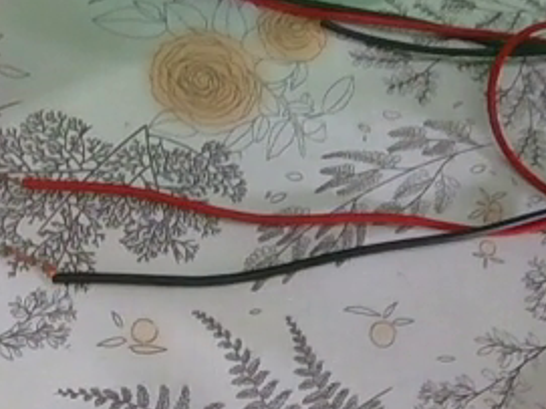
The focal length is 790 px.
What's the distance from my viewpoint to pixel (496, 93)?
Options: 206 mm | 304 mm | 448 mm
304 mm
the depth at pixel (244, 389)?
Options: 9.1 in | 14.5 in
9.1 in
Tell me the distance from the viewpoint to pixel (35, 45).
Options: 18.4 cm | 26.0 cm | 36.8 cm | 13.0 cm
26.0 cm
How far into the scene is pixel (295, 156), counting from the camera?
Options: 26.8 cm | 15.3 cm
26.8 cm
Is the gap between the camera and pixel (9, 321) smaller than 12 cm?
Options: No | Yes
No
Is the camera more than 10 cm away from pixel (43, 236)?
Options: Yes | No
Yes
